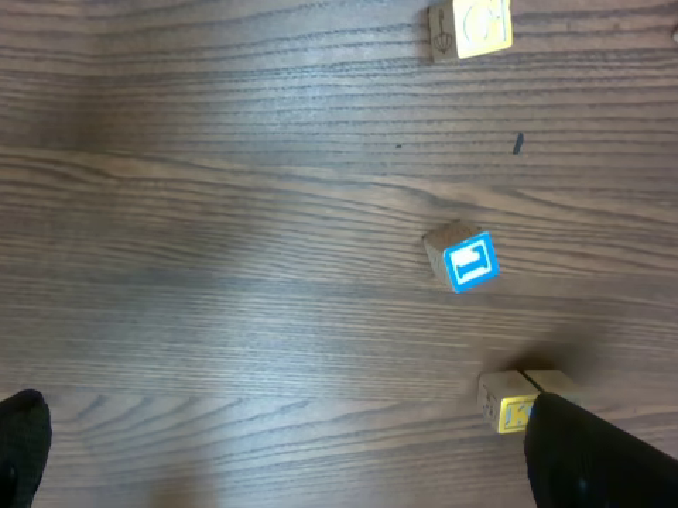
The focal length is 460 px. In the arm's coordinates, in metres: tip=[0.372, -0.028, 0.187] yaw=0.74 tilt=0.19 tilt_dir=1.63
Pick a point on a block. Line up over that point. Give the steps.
Block: at (469, 23)
Going straight down, the gripper lands at: (241, 213)
Gap right in the picture ≈ 0.116 m
Gap up in the picture ≈ 0.105 m
Picture right, in the arm's axes = (cos(yaw), sin(yaw)) = (cos(0.74), sin(0.74)) = (0.738, 0.674)
Picture up, in the arm's axes = (-sin(yaw), cos(yaw)) = (-0.674, 0.738)
Move = gap right × picture right + gap up × picture up = 0.116 × (0.738, 0.674) + 0.105 × (-0.674, 0.738) = (0.015, 0.156) m
Goal = tip + move = (0.372, -0.028) + (0.015, 0.156) = (0.387, 0.128) m
Distance to move = √(0.015² + 0.156²) = 0.157 m
Lined up before moving (within 0.02 m)? 0.157 ≥ 0.02, so no
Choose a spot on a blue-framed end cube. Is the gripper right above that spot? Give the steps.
Blue-framed end cube: at (469, 256)
Going straight down, the gripper lands at: (241, 213)
Gap right in the picture ≈ 0.134 m
Gap up in the picture ≈ -0.021 m
Picture right, in the arm's axes = (cos(yaw), sin(yaw)) = (cos(0.74), sin(0.74)) = (0.738, 0.674)
Picture up, in the arm's axes = (-sin(yaw), cos(yaw)) = (-0.674, 0.738)
Move = gap right × picture right + gap up × picture up = 0.134 × (0.738, 0.674) + (-0.021) × (-0.674, 0.738) = (0.113, 0.075) m
Goal = tip + move = (0.372, -0.028) + (0.113, 0.075) = (0.485, 0.047) m
Distance to move = √(0.113² + 0.075²) = 0.136 m
Lined up (within 0.02 m)? 0.136 ≥ 0.02, so no
